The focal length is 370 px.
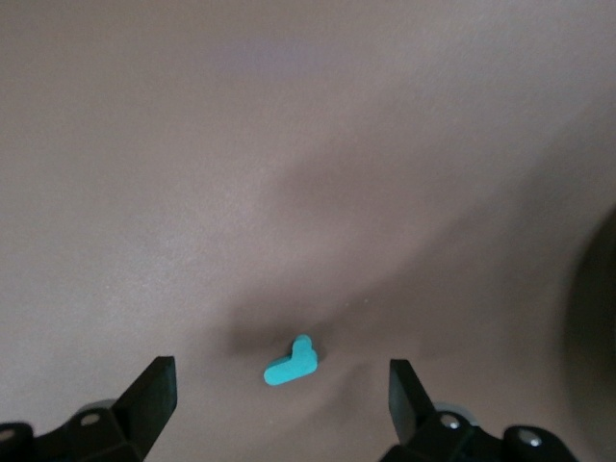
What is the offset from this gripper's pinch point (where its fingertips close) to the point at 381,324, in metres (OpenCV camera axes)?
(0.044, -0.017, 0.010)

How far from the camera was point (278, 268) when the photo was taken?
17.5 centimetres

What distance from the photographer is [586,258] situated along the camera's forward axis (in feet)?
0.545

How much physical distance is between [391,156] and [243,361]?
0.391 feet

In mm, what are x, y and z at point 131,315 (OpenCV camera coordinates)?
(-87, 40, 181)

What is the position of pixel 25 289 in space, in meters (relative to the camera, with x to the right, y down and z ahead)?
(-0.141, 0.028, 0.183)

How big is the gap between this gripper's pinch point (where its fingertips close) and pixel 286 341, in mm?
16

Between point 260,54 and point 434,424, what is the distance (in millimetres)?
160

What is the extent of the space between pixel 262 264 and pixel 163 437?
102 mm

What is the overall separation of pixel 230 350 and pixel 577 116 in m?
0.191

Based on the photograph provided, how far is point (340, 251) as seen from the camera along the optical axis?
17.3cm

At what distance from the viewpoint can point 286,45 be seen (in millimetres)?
167

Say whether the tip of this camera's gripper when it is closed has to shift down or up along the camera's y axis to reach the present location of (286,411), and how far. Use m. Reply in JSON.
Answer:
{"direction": "down", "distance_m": 0.027}

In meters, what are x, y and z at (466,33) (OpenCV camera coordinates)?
(0.069, -0.088, 0.163)

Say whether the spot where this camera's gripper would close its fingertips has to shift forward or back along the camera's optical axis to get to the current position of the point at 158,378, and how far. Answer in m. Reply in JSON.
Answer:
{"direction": "back", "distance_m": 0.030}

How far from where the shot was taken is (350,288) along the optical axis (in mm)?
174

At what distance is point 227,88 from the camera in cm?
17.0

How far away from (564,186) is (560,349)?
75 mm

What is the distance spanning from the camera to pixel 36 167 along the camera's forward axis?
178 millimetres

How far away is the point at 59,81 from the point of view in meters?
0.175

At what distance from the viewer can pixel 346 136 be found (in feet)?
0.554

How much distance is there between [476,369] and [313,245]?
3.77 inches
